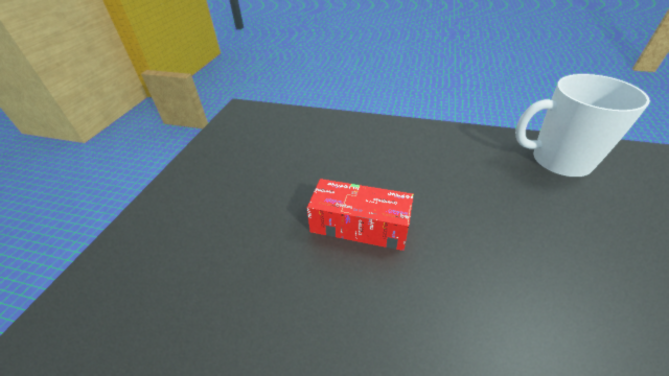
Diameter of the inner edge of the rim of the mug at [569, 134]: 8 centimeters
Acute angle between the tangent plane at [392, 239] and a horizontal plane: 90°
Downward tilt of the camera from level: 43°
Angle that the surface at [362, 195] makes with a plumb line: 90°
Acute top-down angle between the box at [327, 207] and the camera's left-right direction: 15°
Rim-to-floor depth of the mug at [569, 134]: 9 centimeters
